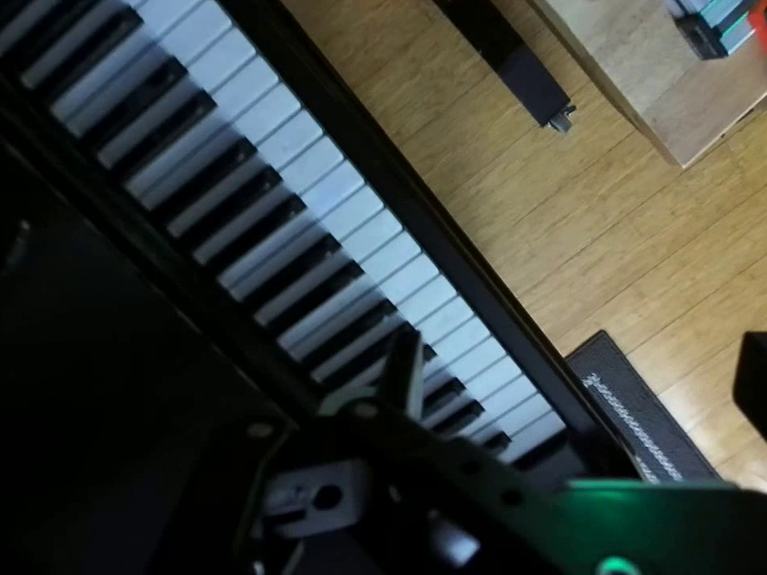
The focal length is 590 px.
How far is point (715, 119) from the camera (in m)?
0.468
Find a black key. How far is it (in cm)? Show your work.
Pixel: (319, 252)
Opposite edges: (246, 306), (335, 240)
Apparent size = sqrt((335 - 246)^2 + (306 - 240)^2) = 111 px
Physical size ≈ 9.2 cm
Depth = focal length * physical size / apparent size = 590 * 9.2 / 111 = 48.9 cm
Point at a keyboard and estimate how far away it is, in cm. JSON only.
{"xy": [148, 74], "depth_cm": 42.4}
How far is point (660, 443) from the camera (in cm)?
146.6
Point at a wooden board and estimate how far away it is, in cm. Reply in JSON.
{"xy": [684, 97], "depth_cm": 46.1}
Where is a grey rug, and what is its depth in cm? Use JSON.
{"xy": [670, 461], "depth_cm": 148.4}
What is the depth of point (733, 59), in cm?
45.2
